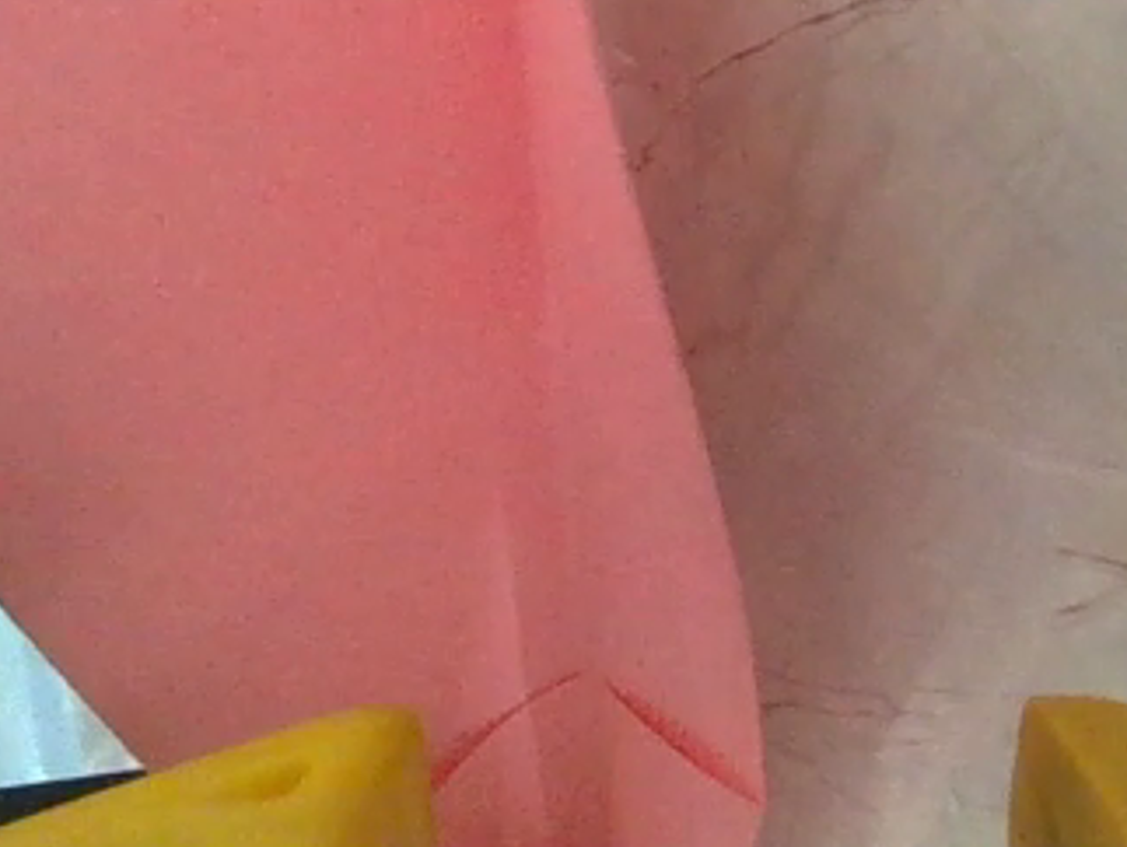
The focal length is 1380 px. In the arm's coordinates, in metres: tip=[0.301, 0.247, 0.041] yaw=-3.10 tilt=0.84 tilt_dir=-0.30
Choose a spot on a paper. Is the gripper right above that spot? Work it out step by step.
Paper: at (145, 152)
Spot straight below the gripper: (980, 631)
Error right in the image ≈ -0.063 m
Error up in the image ≈ 0.038 m
Image right, in the arm's axes = (cos(yaw), sin(yaw)) = (cos(-3.10), sin(-3.10)) = (-0.999, -0.042)
Image up, in the arm's axes = (-sin(yaw), cos(yaw)) = (0.042, -0.999)
Move = error right × image right + error up × image up = -0.063 × (-0.999, -0.042) + 0.038 × (0.042, -0.999) = (0.065, -0.035) m
Target = tip + move = (0.301, 0.247) + (0.065, -0.035) = (0.366, 0.212) m
Distance to move = √(0.065² + (-0.035)²) = 0.074 m
Lined up (within 0.02 m)? 0.074 ≥ 0.02, so no
